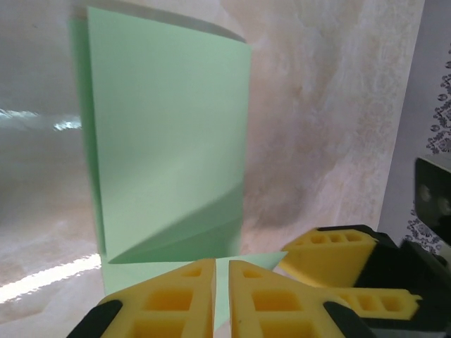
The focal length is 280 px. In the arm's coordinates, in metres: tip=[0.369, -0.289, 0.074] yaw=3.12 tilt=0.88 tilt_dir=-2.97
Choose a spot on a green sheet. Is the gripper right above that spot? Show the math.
Green sheet: at (163, 86)
Where the gripper would land: (130, 221)
Error right in the picture ≈ 0.023 m
Error up in the picture ≈ 0.061 m
Picture right, in the arm's axes = (cos(yaw), sin(yaw)) = (cos(3.12), sin(3.12)) = (-1.000, 0.022)
Picture up, in the arm's axes = (-sin(yaw), cos(yaw)) = (-0.022, -1.000)
Move = error right * picture right + error up * picture up = 0.023 * (-1.000, 0.022) + 0.061 * (-0.022, -1.000) = (-0.024, -0.060) m
Target = tip + move = (0.369, -0.289) + (-0.024, -0.060) = (0.345, -0.349) m
Distance to move = sqrt((-0.024)^2 + (-0.060)^2) = 0.065 m
Lined up (within 0.02 m)? 0.065 >= 0.02, so no
